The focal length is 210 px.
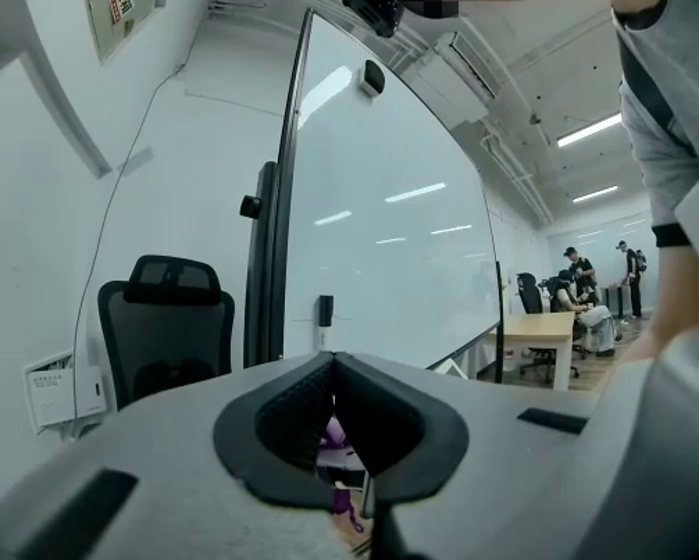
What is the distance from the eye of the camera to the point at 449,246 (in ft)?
1.882

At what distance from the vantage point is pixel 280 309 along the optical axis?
22.1cm

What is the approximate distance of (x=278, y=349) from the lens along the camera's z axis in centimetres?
21.6

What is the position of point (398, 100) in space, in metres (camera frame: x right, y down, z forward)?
(0.157, -0.518, 0.481)

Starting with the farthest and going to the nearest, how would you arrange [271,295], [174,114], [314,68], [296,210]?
[174,114]
[314,68]
[296,210]
[271,295]

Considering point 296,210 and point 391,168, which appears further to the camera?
point 391,168

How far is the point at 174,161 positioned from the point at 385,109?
102.9 cm

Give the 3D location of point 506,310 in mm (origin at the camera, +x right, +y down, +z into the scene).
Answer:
(2261, 495, 2728)

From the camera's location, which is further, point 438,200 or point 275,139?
point 275,139

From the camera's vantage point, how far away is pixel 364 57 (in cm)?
39.9

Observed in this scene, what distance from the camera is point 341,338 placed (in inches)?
11.26

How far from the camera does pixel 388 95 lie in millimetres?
446

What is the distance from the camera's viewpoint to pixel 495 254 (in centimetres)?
104.2

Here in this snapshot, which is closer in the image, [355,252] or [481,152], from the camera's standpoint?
[355,252]

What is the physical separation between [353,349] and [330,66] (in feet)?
1.780

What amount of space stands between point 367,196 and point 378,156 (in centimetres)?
11.3

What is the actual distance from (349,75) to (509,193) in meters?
4.779

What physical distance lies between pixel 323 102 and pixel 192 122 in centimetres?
108.8

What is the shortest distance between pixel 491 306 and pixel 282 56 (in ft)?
7.301

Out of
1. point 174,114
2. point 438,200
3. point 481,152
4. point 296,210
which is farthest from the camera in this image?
point 481,152

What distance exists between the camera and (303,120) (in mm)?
257

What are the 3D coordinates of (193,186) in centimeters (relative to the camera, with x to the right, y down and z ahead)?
(-76.6, -44.3, 80.7)

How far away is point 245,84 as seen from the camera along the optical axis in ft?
3.032
